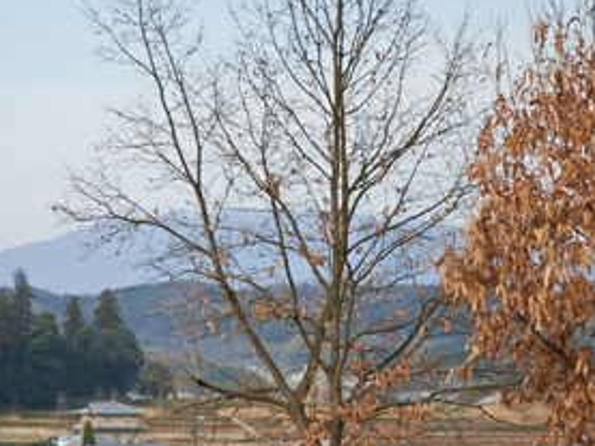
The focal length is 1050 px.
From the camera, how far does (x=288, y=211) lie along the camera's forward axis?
15.2 meters

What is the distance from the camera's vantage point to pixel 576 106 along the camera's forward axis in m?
8.85

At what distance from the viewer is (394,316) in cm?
1467

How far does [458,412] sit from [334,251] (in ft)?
9.67

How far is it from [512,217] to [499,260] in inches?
14.1

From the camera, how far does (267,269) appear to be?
1512 centimetres

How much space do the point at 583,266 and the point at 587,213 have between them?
40cm

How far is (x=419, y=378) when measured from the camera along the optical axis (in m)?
14.4

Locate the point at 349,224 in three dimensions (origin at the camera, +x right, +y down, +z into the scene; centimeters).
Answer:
(72, 3, 1507)

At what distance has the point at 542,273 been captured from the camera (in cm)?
812

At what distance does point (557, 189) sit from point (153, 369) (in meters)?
8.48

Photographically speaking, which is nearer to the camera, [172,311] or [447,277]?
[447,277]

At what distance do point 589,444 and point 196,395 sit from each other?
907cm

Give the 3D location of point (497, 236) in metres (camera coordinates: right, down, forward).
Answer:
(1.57, 0.12, 8.54)

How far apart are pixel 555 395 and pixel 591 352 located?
2.57 feet

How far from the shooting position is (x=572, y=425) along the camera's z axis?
27.2 feet

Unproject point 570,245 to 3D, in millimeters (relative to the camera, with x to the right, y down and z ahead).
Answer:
(2022, 179, 8075)

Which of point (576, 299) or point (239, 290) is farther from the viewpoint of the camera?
point (239, 290)

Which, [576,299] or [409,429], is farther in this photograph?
[409,429]

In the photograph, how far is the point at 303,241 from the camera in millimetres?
14786

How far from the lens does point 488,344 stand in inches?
338
